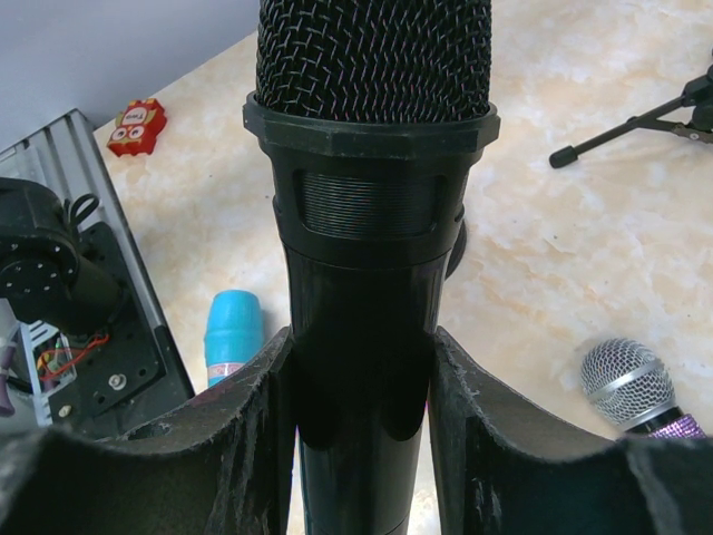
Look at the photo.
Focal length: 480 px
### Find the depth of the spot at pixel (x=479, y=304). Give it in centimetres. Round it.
37 centimeters.

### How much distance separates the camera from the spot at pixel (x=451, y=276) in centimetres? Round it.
39 centimeters.

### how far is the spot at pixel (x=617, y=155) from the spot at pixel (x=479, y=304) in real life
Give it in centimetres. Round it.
18 centimeters.

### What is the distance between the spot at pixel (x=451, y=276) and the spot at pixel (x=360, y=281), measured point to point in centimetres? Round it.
30 centimeters.

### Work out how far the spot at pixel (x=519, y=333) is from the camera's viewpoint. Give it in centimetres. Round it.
35 centimeters.

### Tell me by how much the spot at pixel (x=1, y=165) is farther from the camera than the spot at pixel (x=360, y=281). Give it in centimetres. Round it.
51 centimeters.

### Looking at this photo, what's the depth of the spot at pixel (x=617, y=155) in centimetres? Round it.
40 centimeters.

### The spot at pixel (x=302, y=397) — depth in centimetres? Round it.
12 centimeters.

